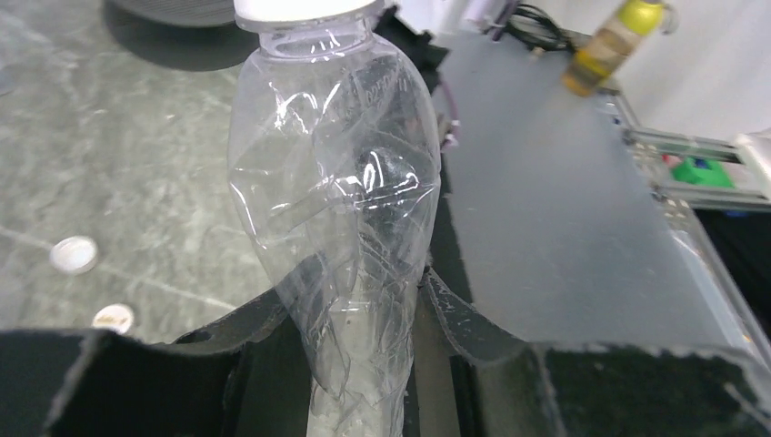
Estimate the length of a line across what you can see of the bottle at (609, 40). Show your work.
Physical size ≈ 6.8 cm
Opposite edges: (599, 30), (627, 57)
Size in pixels = √((627 − 599)² + (57 − 30)²) = 39 px
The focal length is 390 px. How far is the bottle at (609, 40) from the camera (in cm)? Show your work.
Depth = focal length × physical size ÷ size in pixels = 390 × 6.8 ÷ 39 = 68.0 cm
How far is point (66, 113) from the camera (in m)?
0.412
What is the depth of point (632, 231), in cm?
58.8
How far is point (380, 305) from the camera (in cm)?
10.8
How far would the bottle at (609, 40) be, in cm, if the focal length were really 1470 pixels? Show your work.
Depth = focal length × physical size ÷ size in pixels = 1470 × 6.8 ÷ 39 = 256.3 cm
